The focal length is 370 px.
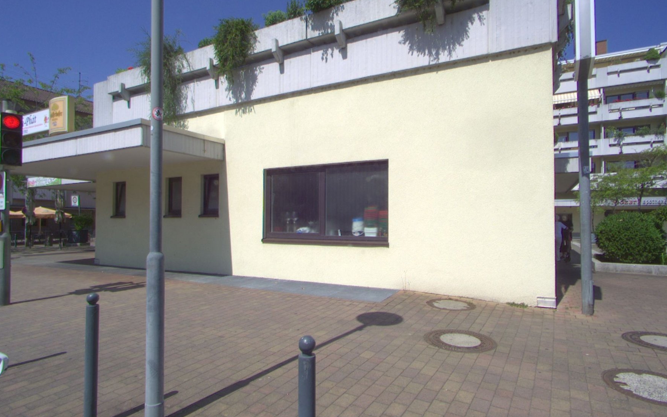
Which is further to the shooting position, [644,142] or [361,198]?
[644,142]

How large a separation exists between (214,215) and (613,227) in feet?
34.8

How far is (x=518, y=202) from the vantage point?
5833mm

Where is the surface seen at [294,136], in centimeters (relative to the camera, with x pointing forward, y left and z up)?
(789, 82, 145)

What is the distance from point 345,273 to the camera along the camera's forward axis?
7201mm

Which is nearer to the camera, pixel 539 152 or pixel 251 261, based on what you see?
pixel 539 152

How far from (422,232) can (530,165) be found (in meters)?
1.99

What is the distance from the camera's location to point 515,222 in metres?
5.85

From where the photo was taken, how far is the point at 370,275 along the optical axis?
6.98m

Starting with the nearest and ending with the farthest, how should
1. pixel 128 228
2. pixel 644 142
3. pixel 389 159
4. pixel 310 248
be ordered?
pixel 389 159 → pixel 310 248 → pixel 128 228 → pixel 644 142

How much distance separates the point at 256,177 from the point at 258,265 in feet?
6.23

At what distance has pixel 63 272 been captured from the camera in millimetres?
9217

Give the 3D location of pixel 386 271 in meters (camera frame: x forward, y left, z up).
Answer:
(6.84, -0.98, -1.12)

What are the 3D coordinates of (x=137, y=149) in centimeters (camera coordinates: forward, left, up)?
(773, 404, 118)

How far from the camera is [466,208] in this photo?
6203 mm

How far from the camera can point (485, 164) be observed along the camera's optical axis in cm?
608

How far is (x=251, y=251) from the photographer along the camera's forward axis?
8.40 meters

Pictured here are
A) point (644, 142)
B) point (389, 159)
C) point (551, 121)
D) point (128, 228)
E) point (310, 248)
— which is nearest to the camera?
point (551, 121)

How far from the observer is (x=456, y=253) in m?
6.25

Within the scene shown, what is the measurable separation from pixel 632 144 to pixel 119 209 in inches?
1448

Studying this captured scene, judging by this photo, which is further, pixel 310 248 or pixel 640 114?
pixel 640 114

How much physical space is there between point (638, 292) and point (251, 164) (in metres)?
8.20

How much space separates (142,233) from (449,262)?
27.0ft
